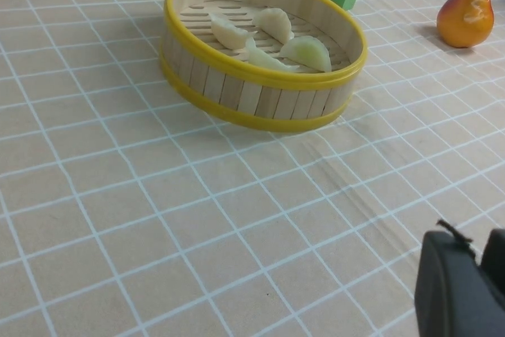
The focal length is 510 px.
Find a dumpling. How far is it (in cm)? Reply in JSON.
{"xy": [271, 21], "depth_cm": 58.6}
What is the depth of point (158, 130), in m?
0.461
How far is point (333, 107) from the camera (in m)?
0.524
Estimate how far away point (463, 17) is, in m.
0.731
